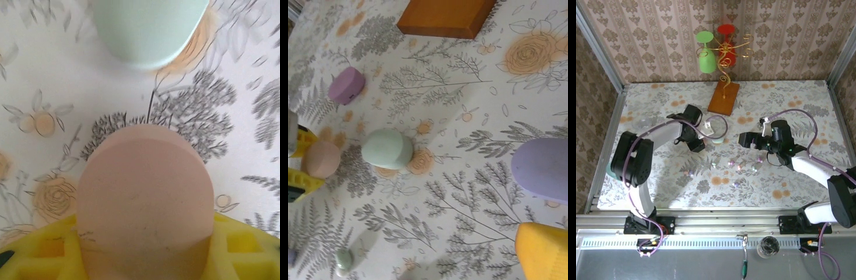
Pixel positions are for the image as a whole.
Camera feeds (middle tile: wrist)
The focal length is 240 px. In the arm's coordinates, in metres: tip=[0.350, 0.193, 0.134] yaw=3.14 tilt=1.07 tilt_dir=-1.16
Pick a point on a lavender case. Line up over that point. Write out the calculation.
Lavender case: pixel (554, 173)
Spot straight below the gripper: (492, 252)
Error right in the image: about 0.056 m
Error up in the image: about 0.040 m
Image right, in the arm's axes = (cos(yaw), sin(yaw)) = (cos(3.14), sin(3.14)) = (-1.000, 0.002)
Image up, in the arm's axes = (-sin(yaw), cos(yaw)) = (-0.002, -1.000)
Move = error right * image right + error up * image up = 0.056 * (-1.000, 0.002) + 0.040 * (-0.002, -1.000) = (-0.056, -0.040) m
New position = tip + move = (0.350, 0.193) + (-0.056, -0.040) = (0.294, 0.153) m
Distance to move = sqrt((-0.056)^2 + (-0.040)^2) = 0.069 m
Lined up to begin with (within 0.02 m)? 0.069 >= 0.02, so no
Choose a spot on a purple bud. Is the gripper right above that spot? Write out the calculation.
Purple bud: pixel (288, 255)
Spot straight below the gripper: (492, 252)
Error right in the image: about -0.264 m
Error up in the image: about 0.010 m
Image right, in the arm's axes = (cos(yaw), sin(yaw)) = (cos(3.14), sin(3.14)) = (-1.000, 0.002)
Image up, in the arm's axes = (-sin(yaw), cos(yaw)) = (-0.002, -1.000)
Move = error right * image right + error up * image up = -0.264 * (-1.000, 0.002) + 0.010 * (-0.002, -1.000) = (0.264, -0.011) m
New position = tip + move = (0.350, 0.193) + (0.264, -0.011) = (0.614, 0.182) m
Distance to move = sqrt(0.264^2 + (-0.011)^2) = 0.264 m
Lined up (within 0.02 m)? 0.264 >= 0.02, so no
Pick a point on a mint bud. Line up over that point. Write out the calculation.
Mint bud: pixel (344, 260)
Spot straight below the gripper: (492, 252)
Error right in the image: about -0.150 m
Error up in the image: about 0.000 m
Image right, in the arm's axes = (cos(yaw), sin(yaw)) = (cos(3.14), sin(3.14)) = (-1.000, 0.002)
Image up, in the arm's axes = (-sin(yaw), cos(yaw)) = (-0.002, -1.000)
Move = error right * image right + error up * image up = -0.150 * (-1.000, 0.002) + 0.000 * (-0.002, -1.000) = (0.150, 0.000) m
New position = tip + move = (0.350, 0.193) + (0.150, 0.000) = (0.500, 0.193) m
Distance to move = sqrt(0.150^2 + 0.000^2) = 0.150 m
Lined up to begin with (within 0.02 m)? 0.150 >= 0.02, so no
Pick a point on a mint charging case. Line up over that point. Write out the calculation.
Mint charging case: pixel (387, 150)
Spot straight below the gripper: (492, 252)
Error right in the image: about -0.077 m
Error up in the image: about 0.099 m
Image right, in the arm's axes = (cos(yaw), sin(yaw)) = (cos(3.14), sin(3.14)) = (-1.000, 0.002)
Image up, in the arm's axes = (-sin(yaw), cos(yaw)) = (-0.002, -1.000)
Move = error right * image right + error up * image up = -0.077 * (-1.000, 0.002) + 0.099 * (-0.002, -1.000) = (0.077, -0.099) m
New position = tip + move = (0.350, 0.193) + (0.077, -0.099) = (0.427, 0.094) m
Distance to move = sqrt(0.077^2 + (-0.099)^2) = 0.125 m
Lined up to begin with (within 0.02 m)? 0.125 >= 0.02, so no
